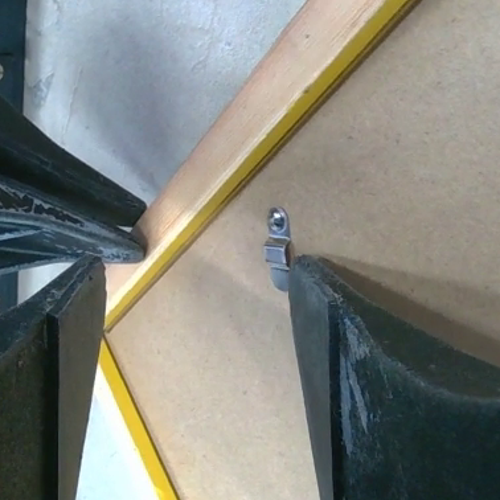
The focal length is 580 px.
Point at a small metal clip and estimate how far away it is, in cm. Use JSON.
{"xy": [277, 248], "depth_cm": 15.7}
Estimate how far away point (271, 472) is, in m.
0.180
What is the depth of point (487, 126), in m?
0.114
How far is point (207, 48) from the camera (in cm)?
18.0
